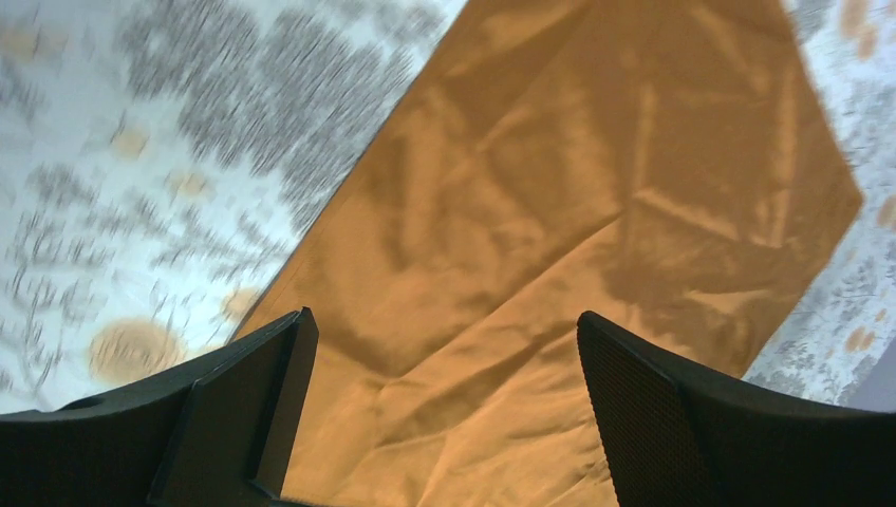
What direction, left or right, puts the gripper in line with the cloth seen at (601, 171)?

right

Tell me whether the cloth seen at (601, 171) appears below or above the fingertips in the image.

above

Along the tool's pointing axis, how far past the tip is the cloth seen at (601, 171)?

approximately 16.8 centimeters

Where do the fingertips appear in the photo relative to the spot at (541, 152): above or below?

below

